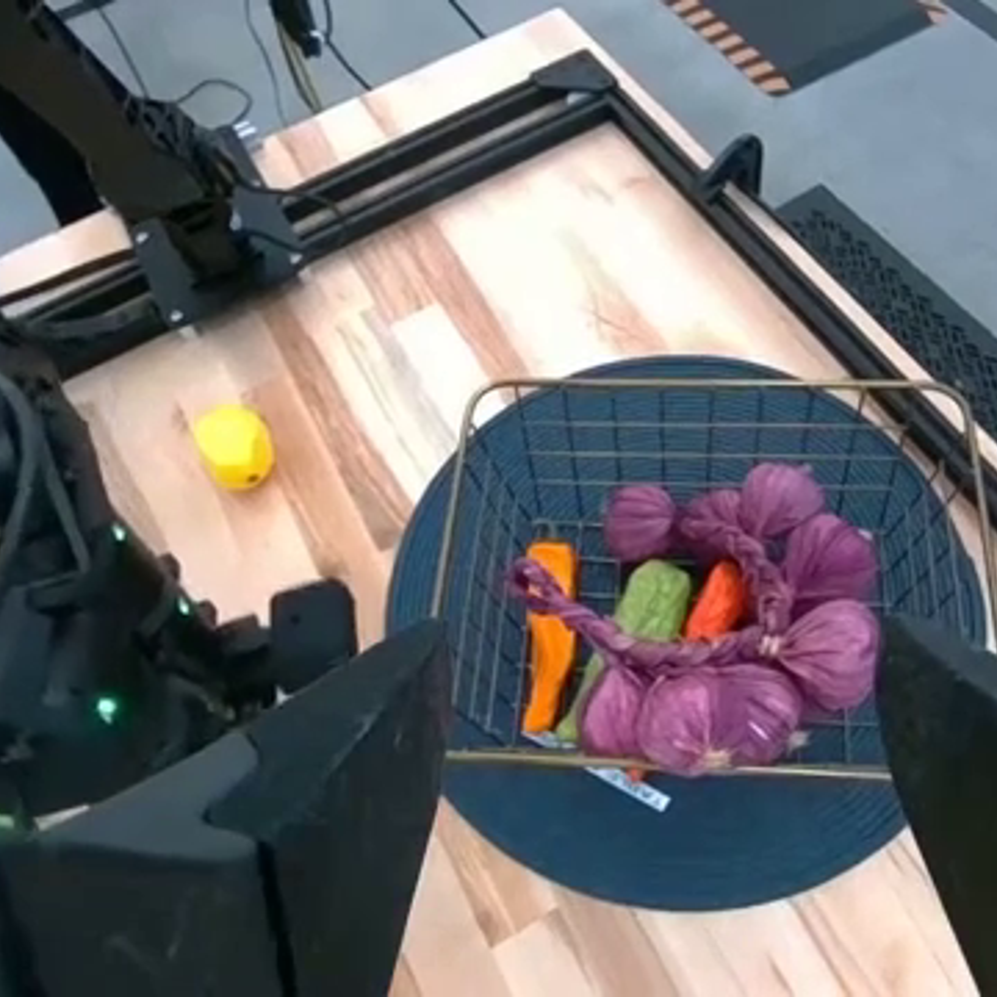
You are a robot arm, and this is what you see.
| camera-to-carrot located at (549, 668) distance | 55.2 cm |
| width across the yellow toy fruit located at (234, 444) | 4.8 cm |
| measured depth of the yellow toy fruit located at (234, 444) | 64.2 cm |
